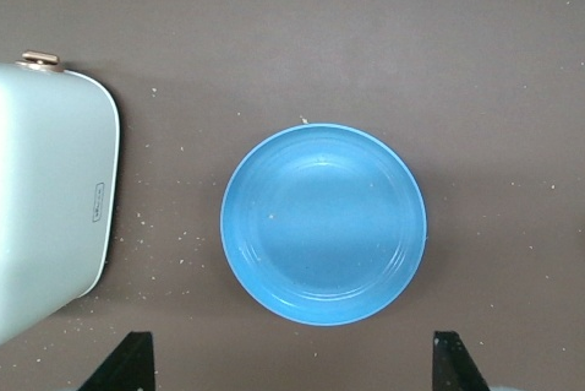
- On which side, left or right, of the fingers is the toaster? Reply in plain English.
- With respect to the fingers, the toaster is located on the left.
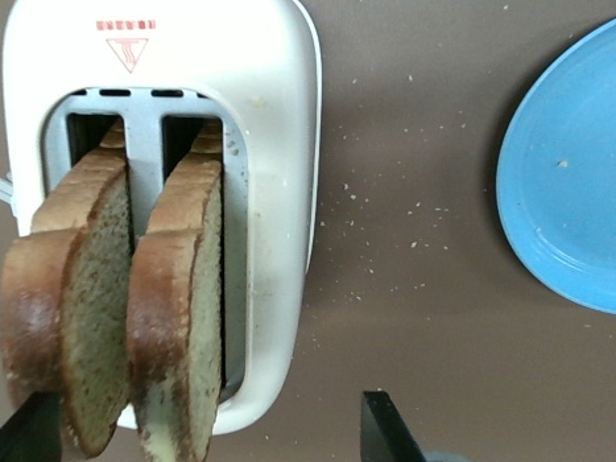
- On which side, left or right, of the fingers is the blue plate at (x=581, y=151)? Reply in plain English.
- With respect to the fingers, the blue plate is located on the right.
